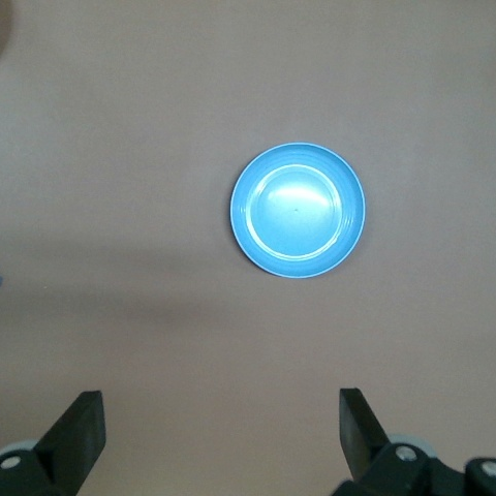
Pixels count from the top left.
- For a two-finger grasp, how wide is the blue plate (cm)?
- 19.6 centimeters.
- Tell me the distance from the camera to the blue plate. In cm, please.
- 59.9 centimeters.
